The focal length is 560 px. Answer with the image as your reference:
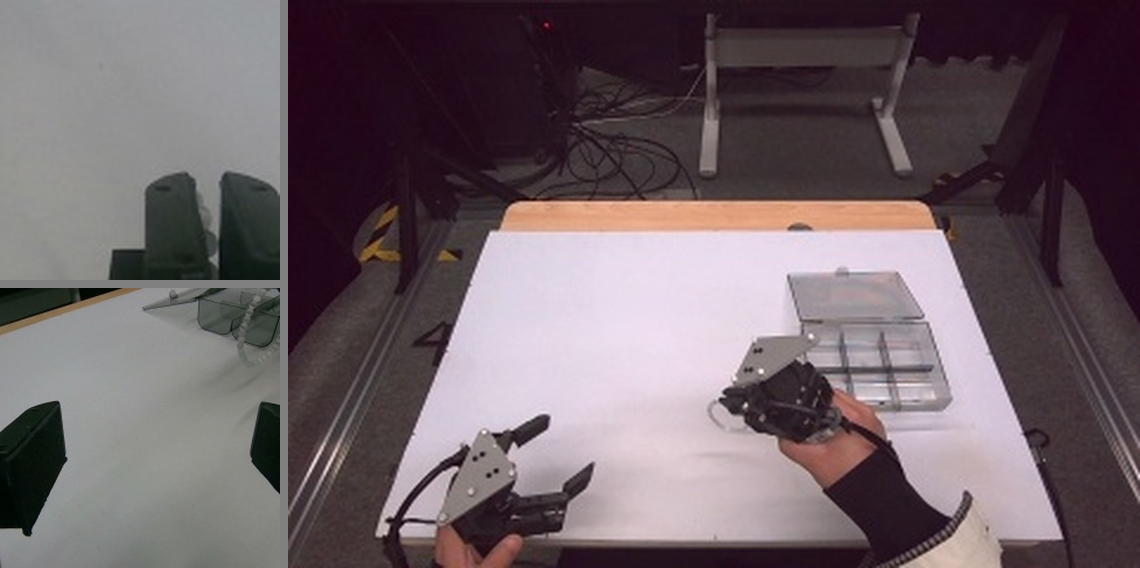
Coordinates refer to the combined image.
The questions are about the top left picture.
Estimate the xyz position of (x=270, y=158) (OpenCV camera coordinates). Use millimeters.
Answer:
(58, 9, 246)

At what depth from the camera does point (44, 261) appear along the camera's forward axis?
0.703 ft

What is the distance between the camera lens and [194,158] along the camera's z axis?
0.797 ft

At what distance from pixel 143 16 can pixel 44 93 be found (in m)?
0.067

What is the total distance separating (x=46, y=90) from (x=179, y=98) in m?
0.061

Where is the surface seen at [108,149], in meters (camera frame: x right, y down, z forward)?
(-0.014, 0.004, 0.242)

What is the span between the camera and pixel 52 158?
0.238 m

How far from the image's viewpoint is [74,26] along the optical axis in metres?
0.276

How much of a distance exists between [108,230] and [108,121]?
52 millimetres

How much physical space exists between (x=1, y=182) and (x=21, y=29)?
0.082 m

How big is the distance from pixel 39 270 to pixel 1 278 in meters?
0.015

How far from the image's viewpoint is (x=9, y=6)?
279 mm

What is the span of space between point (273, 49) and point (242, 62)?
18 millimetres

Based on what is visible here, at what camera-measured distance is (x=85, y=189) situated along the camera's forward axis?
231 millimetres

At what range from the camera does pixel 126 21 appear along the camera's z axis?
280 mm

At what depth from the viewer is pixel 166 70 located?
267mm

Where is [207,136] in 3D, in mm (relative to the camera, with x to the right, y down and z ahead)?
(30, -1, 249)

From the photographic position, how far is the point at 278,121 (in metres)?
0.256

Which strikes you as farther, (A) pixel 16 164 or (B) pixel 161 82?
(B) pixel 161 82
